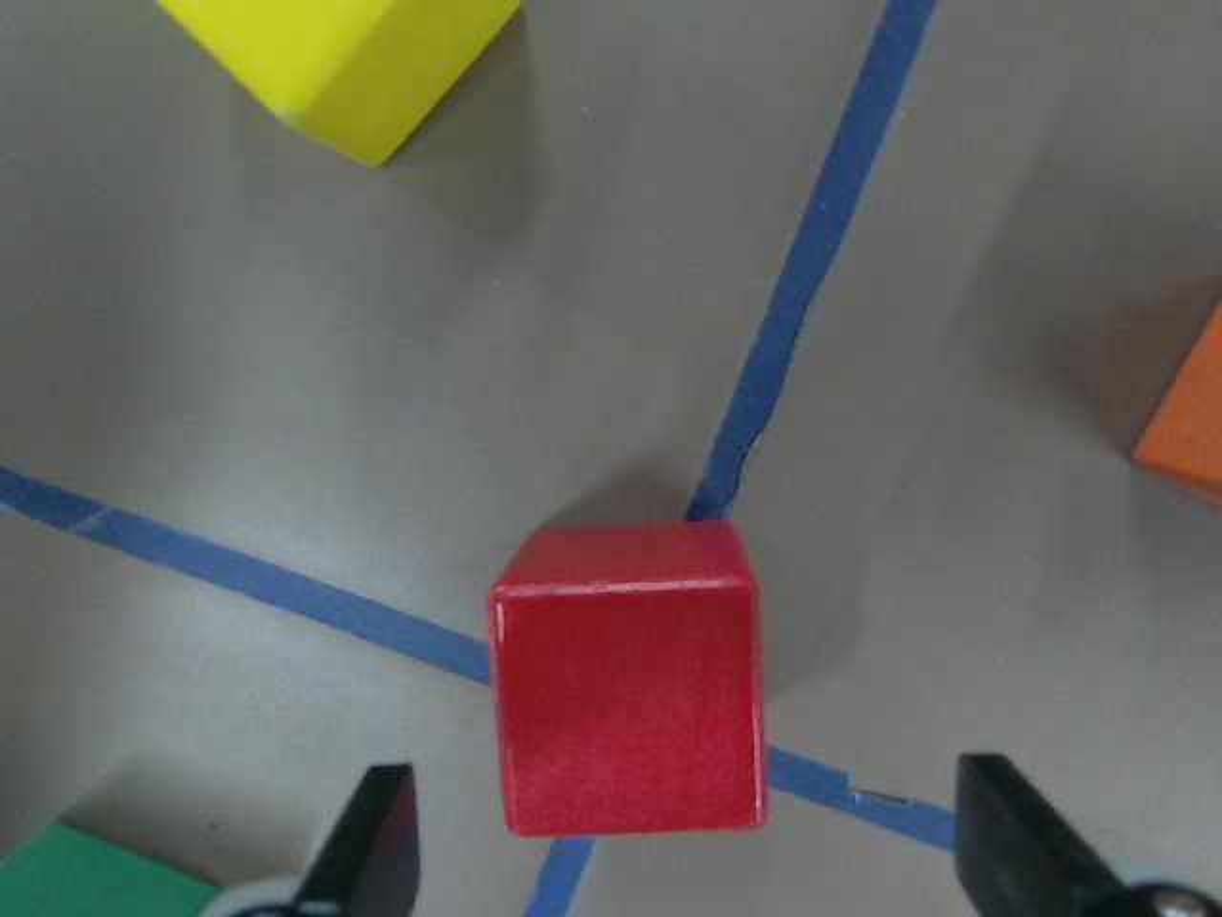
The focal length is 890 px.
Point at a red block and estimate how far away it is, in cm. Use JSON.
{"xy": [625, 629], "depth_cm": 15.8}
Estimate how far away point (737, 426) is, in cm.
20.2
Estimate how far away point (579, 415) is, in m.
0.203
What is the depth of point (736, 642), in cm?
15.7
